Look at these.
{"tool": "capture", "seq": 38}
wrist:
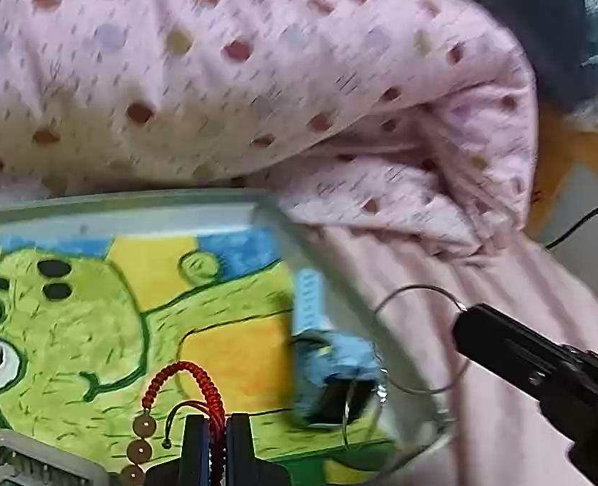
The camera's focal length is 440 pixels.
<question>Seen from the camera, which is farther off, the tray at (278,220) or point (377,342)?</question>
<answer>the tray at (278,220)</answer>
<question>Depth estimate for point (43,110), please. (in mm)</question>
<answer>roughly 228 mm</answer>
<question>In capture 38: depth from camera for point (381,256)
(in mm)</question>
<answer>roughly 412 mm</answer>
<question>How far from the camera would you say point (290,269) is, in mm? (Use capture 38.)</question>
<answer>roughly 351 mm</answer>
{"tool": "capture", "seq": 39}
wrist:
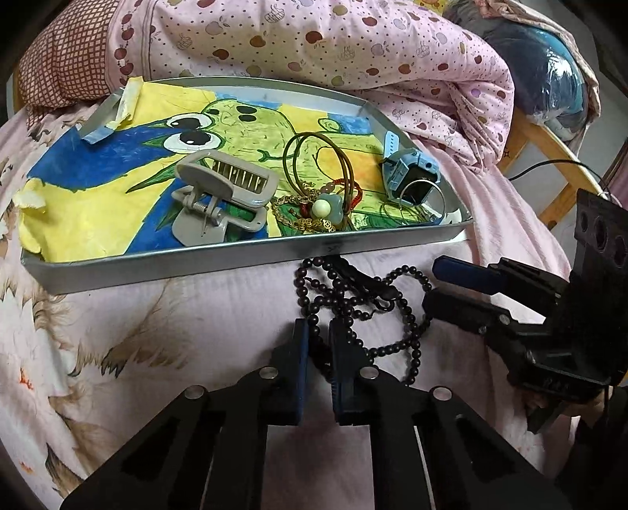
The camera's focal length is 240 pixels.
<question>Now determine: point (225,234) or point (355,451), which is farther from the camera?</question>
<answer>point (225,234)</answer>
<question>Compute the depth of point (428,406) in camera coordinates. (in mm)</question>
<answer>roughly 61 mm</answer>
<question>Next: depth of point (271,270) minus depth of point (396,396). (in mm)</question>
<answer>roughly 69 mm</answer>
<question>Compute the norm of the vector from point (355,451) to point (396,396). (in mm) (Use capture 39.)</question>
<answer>roughly 56 mm</answer>
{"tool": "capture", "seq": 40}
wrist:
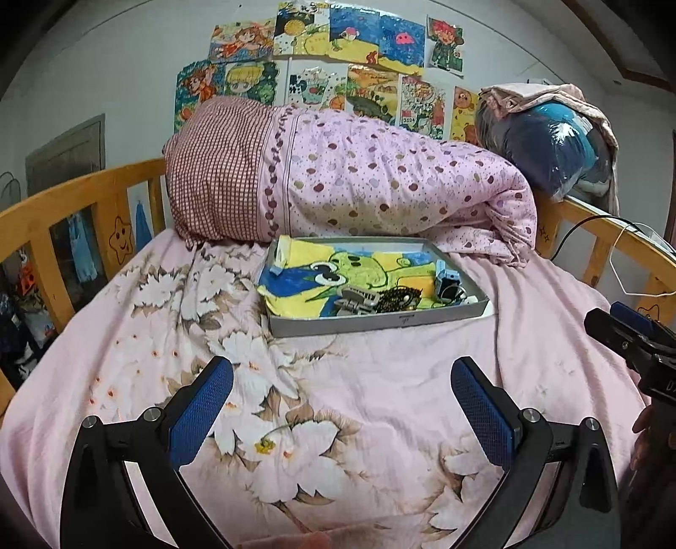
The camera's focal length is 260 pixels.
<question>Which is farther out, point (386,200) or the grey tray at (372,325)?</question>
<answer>point (386,200)</answer>
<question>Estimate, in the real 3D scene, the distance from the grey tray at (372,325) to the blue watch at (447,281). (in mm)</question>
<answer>roughly 152 mm</answer>
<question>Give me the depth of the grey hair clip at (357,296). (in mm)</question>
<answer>roughly 355 mm</answer>
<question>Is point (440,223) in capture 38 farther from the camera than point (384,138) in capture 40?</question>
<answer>no</answer>
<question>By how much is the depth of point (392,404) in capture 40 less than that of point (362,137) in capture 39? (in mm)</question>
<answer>39 mm</answer>
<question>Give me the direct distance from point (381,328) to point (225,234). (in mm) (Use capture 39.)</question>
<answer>roughly 105 mm</answer>
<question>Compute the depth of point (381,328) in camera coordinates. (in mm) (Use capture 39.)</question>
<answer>roughly 137 mm</answer>
